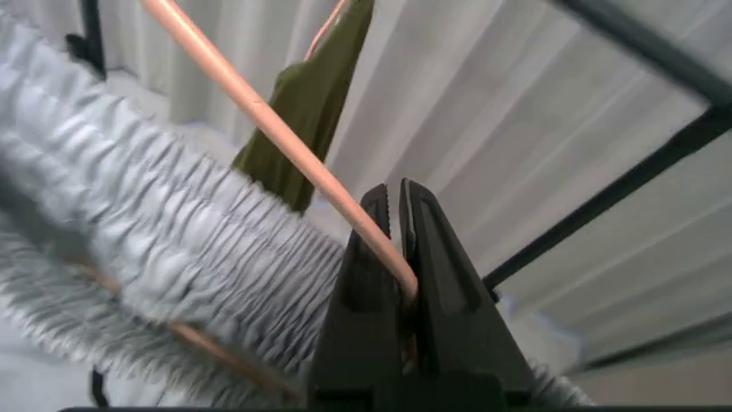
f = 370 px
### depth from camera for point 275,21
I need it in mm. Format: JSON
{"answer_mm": 1100}

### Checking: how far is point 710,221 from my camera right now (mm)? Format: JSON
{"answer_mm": 1039}

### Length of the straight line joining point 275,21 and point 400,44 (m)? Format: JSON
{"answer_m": 0.392}

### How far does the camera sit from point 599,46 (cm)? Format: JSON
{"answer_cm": 84.9}

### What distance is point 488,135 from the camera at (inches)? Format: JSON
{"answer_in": 42.6}

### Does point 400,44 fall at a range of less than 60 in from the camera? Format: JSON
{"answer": true}

